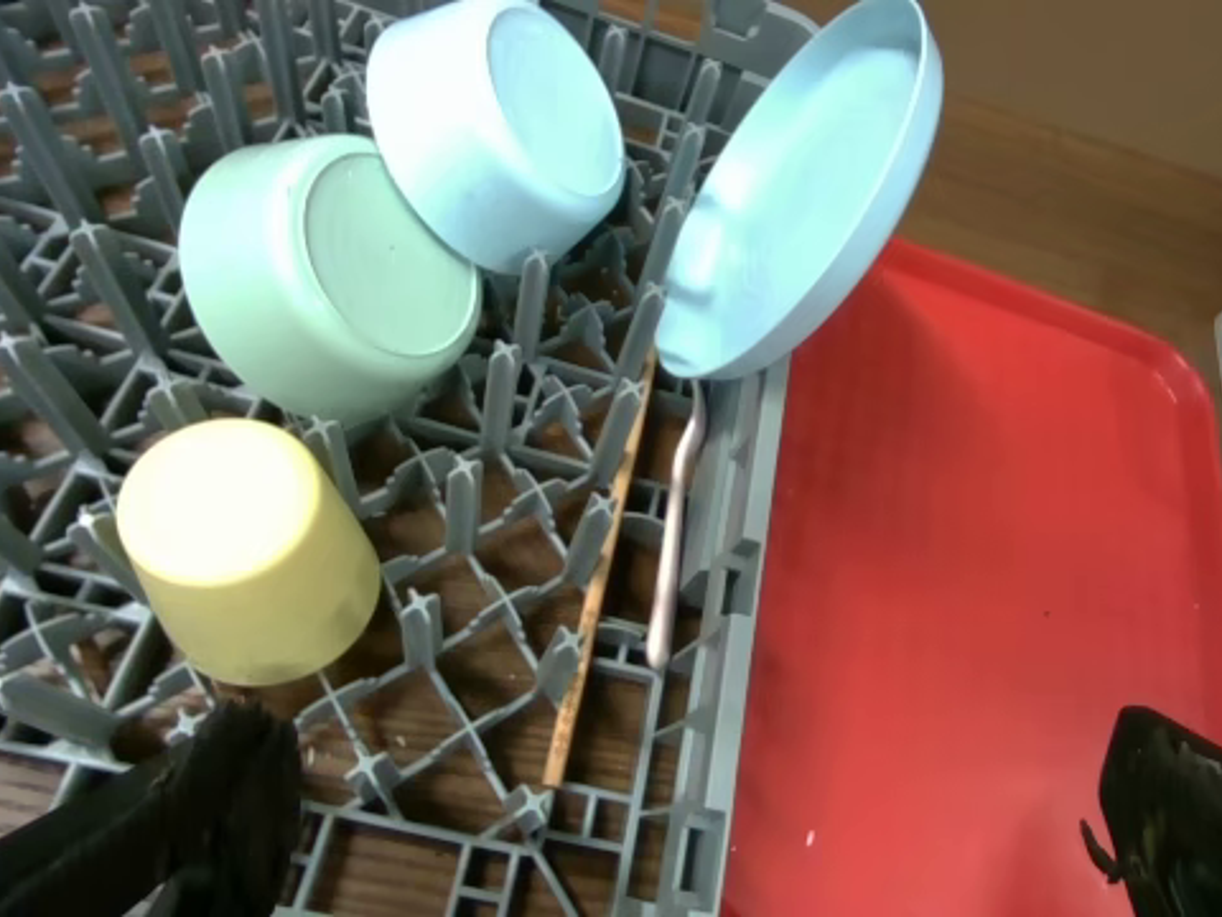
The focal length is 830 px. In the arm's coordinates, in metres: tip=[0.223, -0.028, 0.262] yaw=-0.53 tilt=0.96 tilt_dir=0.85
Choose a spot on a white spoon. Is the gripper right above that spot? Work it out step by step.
White spoon: pixel (668, 571)
Going straight down, the gripper lands at: (524, 844)
Gap right in the picture: about 0.052 m
Gap up in the picture: about 0.111 m
Picture right, in the arm's axes = (cos(yaw), sin(yaw)) = (cos(-0.53), sin(-0.53)) = (0.863, -0.506)
Picture up, in the arm's axes = (-sin(yaw), cos(yaw)) = (0.506, 0.863)
Move = gap right * picture right + gap up * picture up = 0.052 * (0.863, -0.506) + 0.111 * (0.506, 0.863) = (0.101, 0.069) m
Target = tip + move = (0.223, -0.028) + (0.101, 0.069) = (0.324, 0.041) m
Distance to move = sqrt(0.101^2 + 0.069^2) = 0.122 m
Lined up (within 0.02 m)? 0.122 >= 0.02, so no
